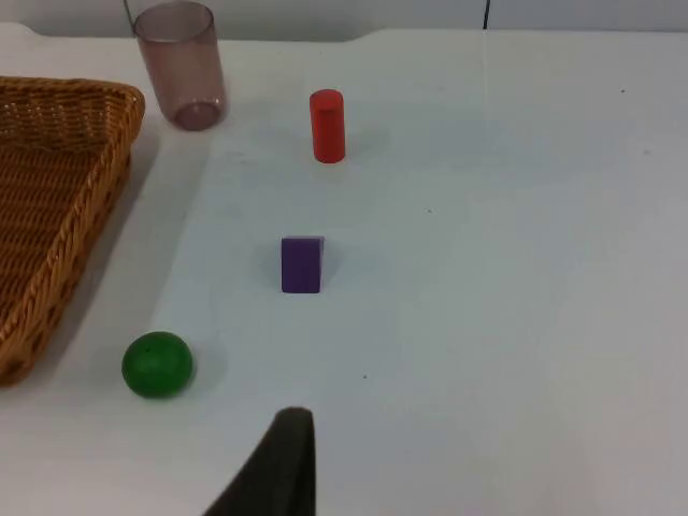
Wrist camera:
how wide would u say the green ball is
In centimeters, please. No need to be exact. I'd put it at 4 cm.
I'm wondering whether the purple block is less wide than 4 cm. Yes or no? yes
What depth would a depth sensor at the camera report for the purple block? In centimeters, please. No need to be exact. It's about 48 cm away.
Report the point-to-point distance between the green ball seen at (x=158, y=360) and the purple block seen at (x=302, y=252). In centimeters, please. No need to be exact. Straight line: 13 cm.
